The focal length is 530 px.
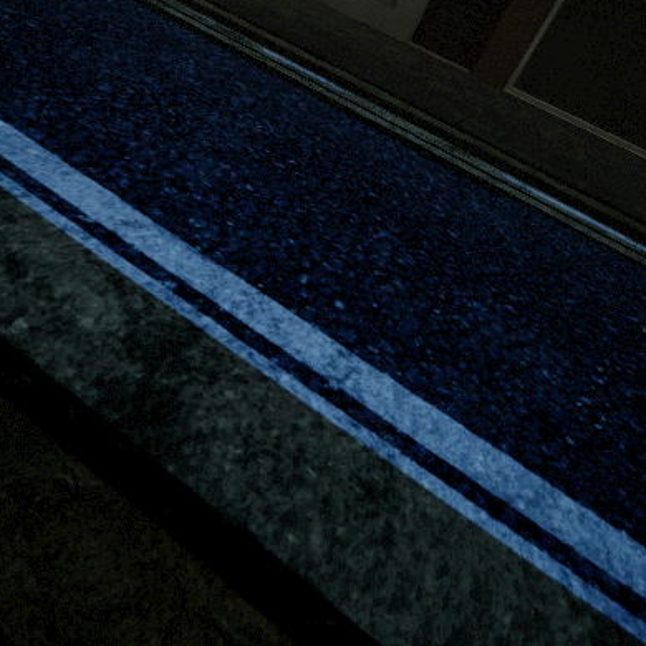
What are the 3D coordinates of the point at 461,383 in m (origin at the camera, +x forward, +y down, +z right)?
(1.77, 0.19, 0.43)

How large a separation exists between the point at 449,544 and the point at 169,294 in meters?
0.96

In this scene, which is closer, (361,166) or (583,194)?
(361,166)

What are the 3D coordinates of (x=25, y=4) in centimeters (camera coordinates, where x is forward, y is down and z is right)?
(300, -198, -184)

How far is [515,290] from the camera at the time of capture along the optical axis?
8.38 ft

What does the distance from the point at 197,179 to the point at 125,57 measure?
4.76ft

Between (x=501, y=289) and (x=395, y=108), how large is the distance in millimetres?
2885

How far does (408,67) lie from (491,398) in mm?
6168

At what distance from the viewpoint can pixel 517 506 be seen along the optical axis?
56.9 inches

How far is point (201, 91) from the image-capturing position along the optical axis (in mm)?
3008

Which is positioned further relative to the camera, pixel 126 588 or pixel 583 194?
pixel 583 194

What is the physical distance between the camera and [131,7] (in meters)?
3.95

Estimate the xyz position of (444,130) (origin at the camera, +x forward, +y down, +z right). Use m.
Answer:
(4.70, -1.70, 1.05)

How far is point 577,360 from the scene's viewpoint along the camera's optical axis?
225 cm

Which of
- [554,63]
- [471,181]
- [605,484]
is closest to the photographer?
[605,484]

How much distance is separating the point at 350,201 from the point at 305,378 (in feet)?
4.49

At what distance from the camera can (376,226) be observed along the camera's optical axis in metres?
2.49

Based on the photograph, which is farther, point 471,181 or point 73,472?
point 471,181

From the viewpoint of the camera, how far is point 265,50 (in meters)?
4.58

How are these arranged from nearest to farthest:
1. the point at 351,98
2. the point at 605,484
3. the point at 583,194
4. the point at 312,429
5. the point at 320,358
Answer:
the point at 312,429 → the point at 320,358 → the point at 605,484 → the point at 351,98 → the point at 583,194

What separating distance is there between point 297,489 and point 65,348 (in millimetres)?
637

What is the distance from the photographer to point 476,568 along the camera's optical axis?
1235 millimetres

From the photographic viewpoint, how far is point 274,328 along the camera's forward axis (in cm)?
158
